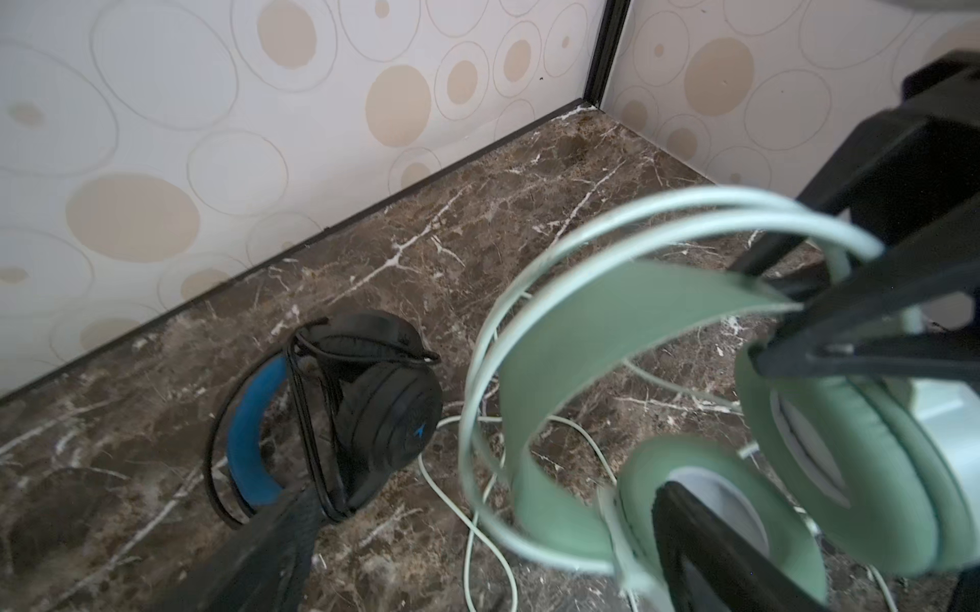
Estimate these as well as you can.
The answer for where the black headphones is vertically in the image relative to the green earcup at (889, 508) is up.
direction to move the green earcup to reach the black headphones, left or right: left
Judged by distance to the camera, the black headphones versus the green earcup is farther.
